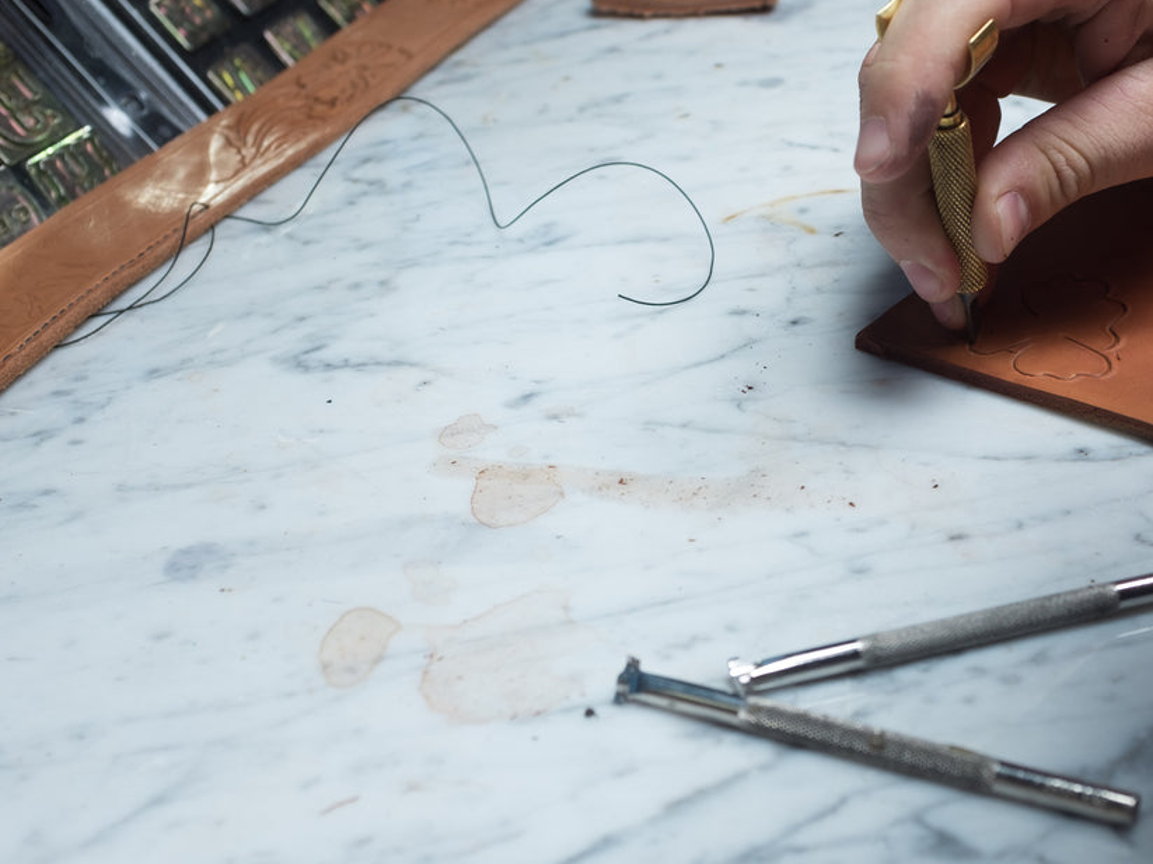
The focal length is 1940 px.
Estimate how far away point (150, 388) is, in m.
0.486
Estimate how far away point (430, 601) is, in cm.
41.9
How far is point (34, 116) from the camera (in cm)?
57.3
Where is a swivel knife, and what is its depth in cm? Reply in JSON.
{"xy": [958, 170], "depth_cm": 45.6}
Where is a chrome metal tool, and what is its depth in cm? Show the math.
Location: (881, 748)
Edges: (618, 684), (1136, 814)
Apparent size = sqrt((1136 - 618)^2 + (814 - 684)^2) = 534 px
Actual size: about 10.6 cm
Depth = focal length * actual size / apparent size = 1940 * 10.6 / 534 = 38.5 cm
